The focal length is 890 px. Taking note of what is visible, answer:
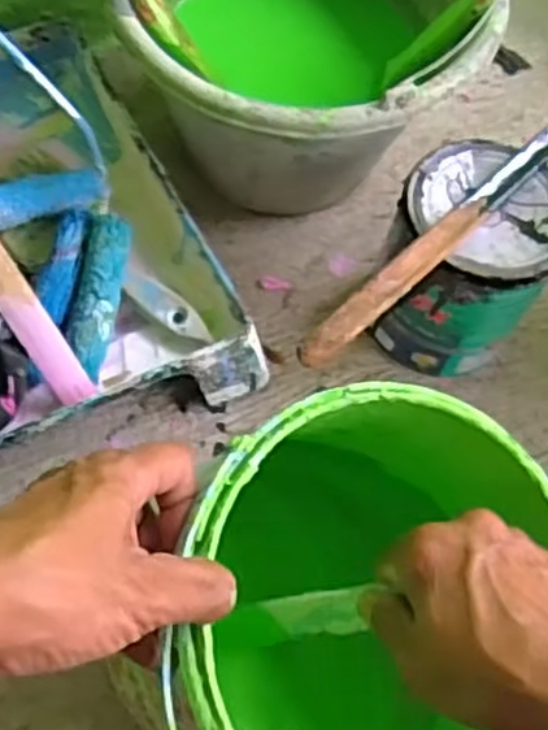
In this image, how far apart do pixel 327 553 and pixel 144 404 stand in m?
0.170

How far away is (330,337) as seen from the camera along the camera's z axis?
1.568 ft

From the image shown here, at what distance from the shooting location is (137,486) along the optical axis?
0.315 meters

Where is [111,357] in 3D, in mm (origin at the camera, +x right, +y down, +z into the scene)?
(-107, -5, 579)

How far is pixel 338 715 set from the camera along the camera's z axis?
48.0 centimetres

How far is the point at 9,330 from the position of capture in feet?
1.679

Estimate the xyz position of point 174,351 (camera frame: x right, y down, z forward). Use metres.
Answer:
(-0.065, -0.009, 0.579)

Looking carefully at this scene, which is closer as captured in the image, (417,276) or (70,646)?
(70,646)

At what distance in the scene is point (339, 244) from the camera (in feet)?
2.215

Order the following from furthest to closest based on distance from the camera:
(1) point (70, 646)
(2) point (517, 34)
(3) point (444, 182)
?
(2) point (517, 34), (3) point (444, 182), (1) point (70, 646)

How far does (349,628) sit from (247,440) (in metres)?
0.127

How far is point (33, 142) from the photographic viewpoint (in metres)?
0.651

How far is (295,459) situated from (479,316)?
15.3 cm

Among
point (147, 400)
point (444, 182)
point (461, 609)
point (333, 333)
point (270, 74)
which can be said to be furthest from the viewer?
point (270, 74)

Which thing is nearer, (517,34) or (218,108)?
(218,108)

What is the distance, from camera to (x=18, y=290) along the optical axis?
1.640ft

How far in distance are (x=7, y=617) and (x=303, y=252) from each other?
1.502 feet

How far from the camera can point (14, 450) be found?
22.83 inches

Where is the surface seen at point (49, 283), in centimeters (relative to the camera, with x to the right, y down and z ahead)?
(-14.4, -5.2, 56.8)

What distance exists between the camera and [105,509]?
29.5 cm

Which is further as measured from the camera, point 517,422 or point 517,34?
point 517,34

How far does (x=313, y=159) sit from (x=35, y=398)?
0.237 metres
